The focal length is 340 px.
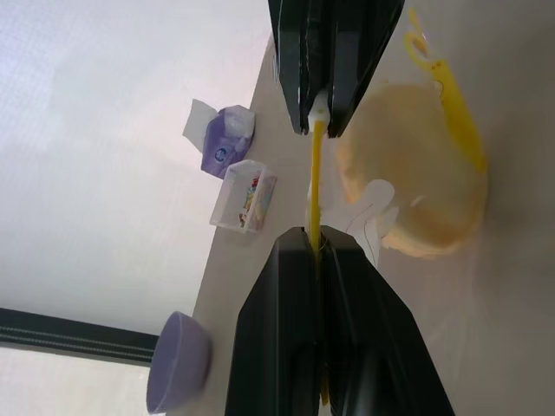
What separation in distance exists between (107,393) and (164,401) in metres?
0.434

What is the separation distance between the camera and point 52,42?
718mm

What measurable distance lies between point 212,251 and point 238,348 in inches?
23.91

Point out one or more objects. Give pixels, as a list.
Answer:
- orange snack (416,173)
- clear plastic bag (375,201)

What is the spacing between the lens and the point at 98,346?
785 millimetres

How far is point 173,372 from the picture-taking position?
0.462m

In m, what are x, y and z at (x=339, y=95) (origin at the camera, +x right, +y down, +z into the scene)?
(0.017, -0.031, 0.093)

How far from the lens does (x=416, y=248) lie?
176 millimetres

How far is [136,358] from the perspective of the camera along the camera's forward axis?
2.682 ft

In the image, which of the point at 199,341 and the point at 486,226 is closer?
the point at 486,226

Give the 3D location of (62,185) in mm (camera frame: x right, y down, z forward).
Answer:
(-495, -59, 787)

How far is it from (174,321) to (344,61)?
0.542 meters

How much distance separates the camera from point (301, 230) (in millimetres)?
90

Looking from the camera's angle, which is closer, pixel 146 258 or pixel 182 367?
pixel 182 367

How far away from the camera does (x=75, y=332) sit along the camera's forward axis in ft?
2.533

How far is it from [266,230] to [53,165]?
59.6 cm

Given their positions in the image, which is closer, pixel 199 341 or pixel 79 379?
pixel 199 341

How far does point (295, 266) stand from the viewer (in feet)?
0.231
